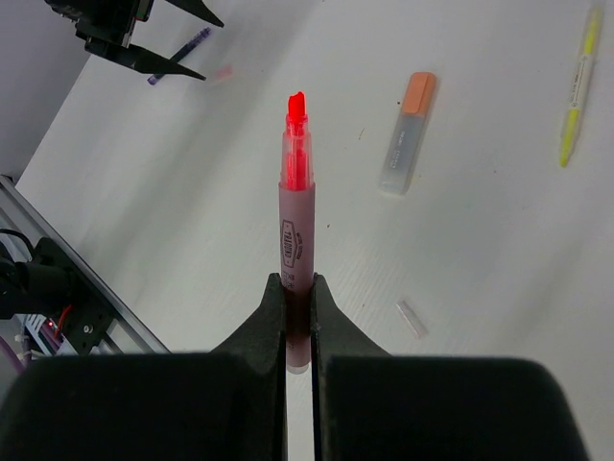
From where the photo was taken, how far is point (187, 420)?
0.103 feet

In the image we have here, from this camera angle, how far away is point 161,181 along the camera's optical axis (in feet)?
1.56

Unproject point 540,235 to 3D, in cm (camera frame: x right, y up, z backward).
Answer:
(18.1, -0.3, -28.6)

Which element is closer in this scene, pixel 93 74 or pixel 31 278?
pixel 31 278

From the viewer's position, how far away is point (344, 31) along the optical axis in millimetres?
410

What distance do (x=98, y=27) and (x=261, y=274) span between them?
0.28 meters

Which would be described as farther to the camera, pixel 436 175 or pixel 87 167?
pixel 87 167

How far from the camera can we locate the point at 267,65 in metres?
0.45

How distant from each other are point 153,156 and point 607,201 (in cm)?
48.3

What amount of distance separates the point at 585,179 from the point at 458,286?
125 millimetres

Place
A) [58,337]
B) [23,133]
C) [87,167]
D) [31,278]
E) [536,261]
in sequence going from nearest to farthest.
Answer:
1. [536,261]
2. [31,278]
3. [58,337]
4. [87,167]
5. [23,133]

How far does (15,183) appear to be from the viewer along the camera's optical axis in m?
0.65

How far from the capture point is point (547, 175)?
294 millimetres

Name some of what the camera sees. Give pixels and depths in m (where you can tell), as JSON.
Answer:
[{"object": "orange-capped pen", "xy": [407, 134], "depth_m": 0.339}, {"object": "dark printed band", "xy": [296, 252]}, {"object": "yellow pen", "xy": [576, 84], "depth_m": 0.300}, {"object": "red-tipped pen", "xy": [296, 216], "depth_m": 0.109}]

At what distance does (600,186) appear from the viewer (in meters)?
0.28

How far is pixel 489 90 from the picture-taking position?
0.33m

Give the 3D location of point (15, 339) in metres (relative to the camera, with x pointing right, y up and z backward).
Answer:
(-0.398, -0.149, -0.511)

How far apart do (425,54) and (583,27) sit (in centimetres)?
12.6
